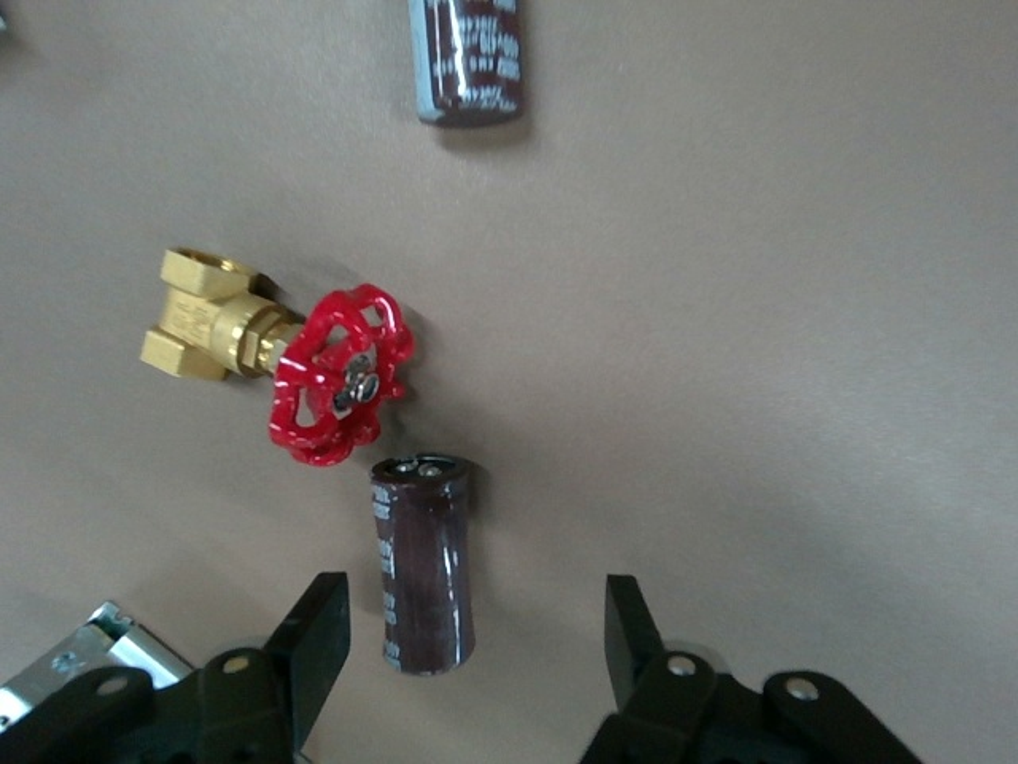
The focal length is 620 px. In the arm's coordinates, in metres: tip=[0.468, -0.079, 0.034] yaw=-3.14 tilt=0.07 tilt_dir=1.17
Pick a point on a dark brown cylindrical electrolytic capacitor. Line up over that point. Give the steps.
Dark brown cylindrical electrolytic capacitor: at (425, 561)
Spot straight below the gripper: (486, 555)
Error right in the picture ≈ -0.015 m
Error up in the picture ≈ 0.010 m
Picture right, in the arm's axes = (cos(yaw), sin(yaw)) = (cos(-3.14), sin(-3.14)) = (-1.000, -0.002)
Picture up, in the arm's axes = (-sin(yaw), cos(yaw)) = (0.002, -1.000)
Move = error right × picture right + error up × picture up = -0.015 × (-1.000, -0.002) + 0.010 × (0.002, -1.000) = (0.015, -0.010) m
Target = tip + move = (0.468, -0.079) + (0.015, -0.010) = (0.483, -0.089) m
Length of the move = √(0.015² + (-0.010)²) = 0.018 m
Already lined up (within 0.02 m)? 0.018 < 0.02, so yes
